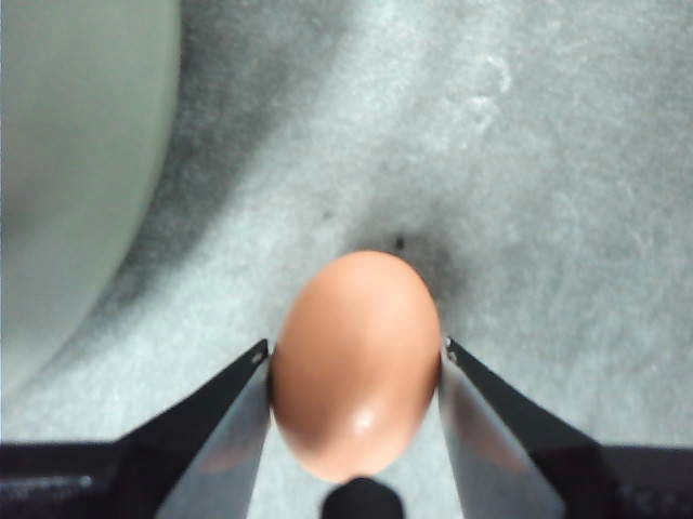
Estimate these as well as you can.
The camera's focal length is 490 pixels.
Question: how about the egg at [355, 362], is it farther than 3.1 in from the camera
Answer yes or no.
Answer: yes

Question: Depth reading at the spot at [146, 416]? I need it in inches.
Answer: 6.3

Question: Find out if the spot at [49, 55] is farther than 4 in from the camera
Answer yes or no.
Answer: yes

Question: Is the separation between the spot at [112, 370] and the camera under 3 in? Answer yes or no.
Answer: no

Question: Given 10 in, is the spot at [167, 355] nearer the camera than that? Answer yes or no.
Answer: yes

Question: Camera distance of the spot at [356, 247]? I need it in inches.
Answer: 6.0

